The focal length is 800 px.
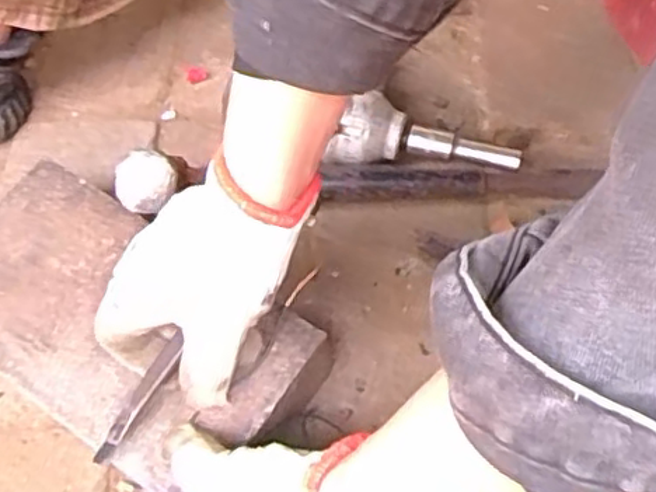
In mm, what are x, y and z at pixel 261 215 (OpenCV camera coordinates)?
(-29, -14, 350)

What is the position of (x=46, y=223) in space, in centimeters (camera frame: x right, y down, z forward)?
(-17.3, -1.4, 49.4)

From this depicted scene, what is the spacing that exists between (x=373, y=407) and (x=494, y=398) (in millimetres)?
255

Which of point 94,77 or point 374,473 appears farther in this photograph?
point 94,77

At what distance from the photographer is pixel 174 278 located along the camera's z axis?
0.395 m

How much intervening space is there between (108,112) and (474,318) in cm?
44.0

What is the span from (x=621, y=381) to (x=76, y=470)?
363 millimetres

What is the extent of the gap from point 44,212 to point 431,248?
0.822ft

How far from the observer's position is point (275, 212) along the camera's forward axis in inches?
13.87

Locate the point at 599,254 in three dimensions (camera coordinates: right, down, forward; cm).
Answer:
(6.8, 0.2, 20.2)

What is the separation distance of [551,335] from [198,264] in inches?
8.14

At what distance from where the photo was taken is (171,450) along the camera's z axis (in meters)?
0.415

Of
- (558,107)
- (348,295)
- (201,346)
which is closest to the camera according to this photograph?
(201,346)

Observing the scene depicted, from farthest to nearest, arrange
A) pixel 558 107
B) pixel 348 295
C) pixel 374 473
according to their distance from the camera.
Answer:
pixel 558 107, pixel 348 295, pixel 374 473

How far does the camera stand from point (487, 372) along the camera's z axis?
236mm

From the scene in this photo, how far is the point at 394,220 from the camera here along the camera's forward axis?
54.7 cm

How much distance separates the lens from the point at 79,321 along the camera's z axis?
46.2 centimetres

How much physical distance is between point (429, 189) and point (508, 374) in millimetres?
296

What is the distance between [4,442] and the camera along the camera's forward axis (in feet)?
1.601

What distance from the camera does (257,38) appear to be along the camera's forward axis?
1.052 feet

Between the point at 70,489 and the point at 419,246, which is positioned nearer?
the point at 70,489

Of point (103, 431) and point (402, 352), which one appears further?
point (402, 352)

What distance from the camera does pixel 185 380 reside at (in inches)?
16.46
